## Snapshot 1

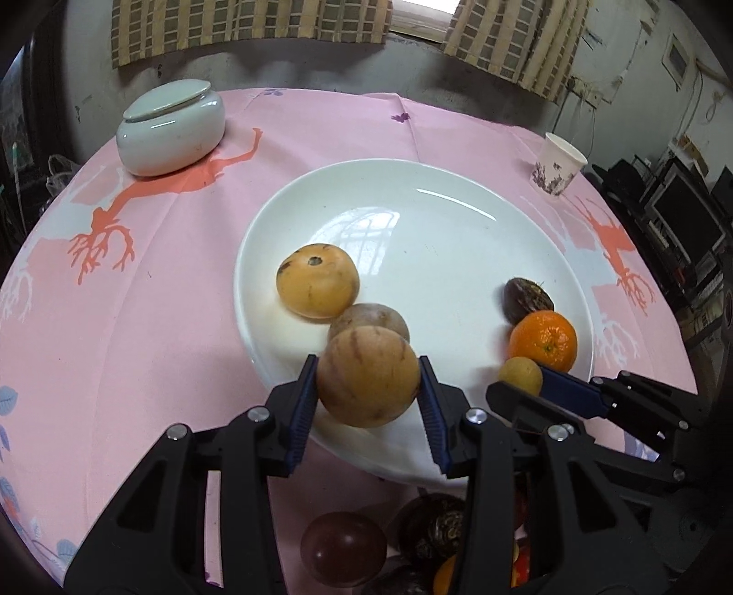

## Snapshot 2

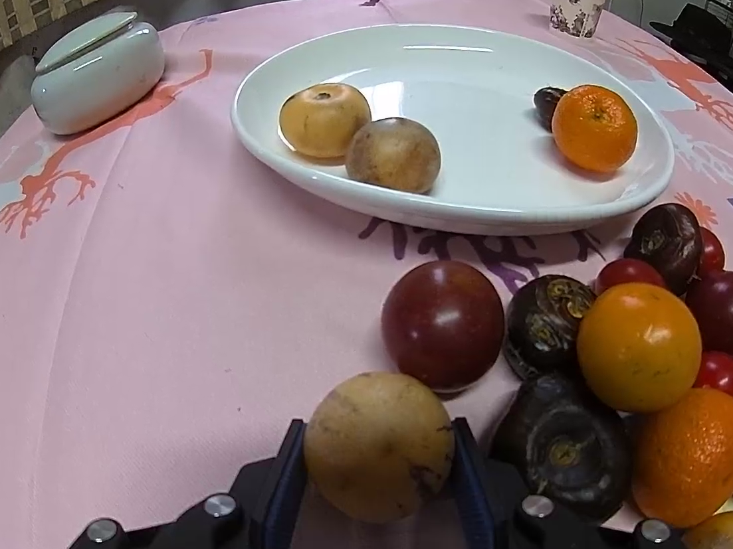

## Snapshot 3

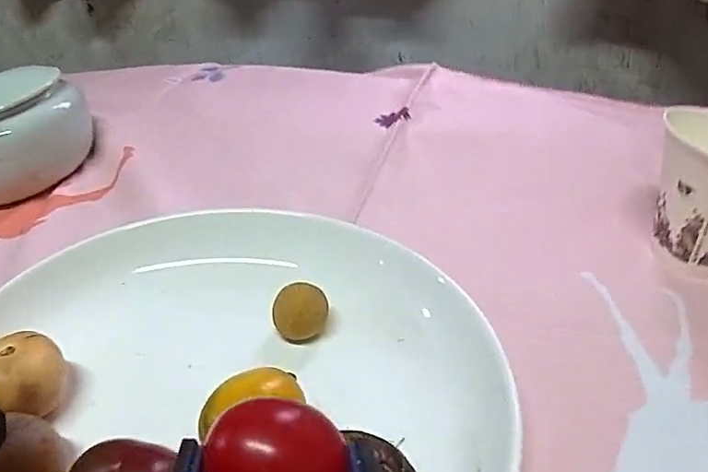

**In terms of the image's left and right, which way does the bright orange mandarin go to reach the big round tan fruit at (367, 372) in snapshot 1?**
left

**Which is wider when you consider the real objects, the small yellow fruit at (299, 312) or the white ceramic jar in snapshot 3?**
white ceramic jar

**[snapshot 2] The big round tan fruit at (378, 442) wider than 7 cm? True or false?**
false

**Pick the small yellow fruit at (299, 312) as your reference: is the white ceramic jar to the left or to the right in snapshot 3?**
left

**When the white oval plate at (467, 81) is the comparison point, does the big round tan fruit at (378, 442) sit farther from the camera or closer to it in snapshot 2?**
closer

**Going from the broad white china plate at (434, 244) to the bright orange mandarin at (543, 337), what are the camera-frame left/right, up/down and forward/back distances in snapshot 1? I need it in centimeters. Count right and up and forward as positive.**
[+5, -7, -8]

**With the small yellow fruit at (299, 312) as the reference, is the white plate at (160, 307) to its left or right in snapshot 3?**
left

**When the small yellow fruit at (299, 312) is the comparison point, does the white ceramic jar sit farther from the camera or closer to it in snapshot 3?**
farther

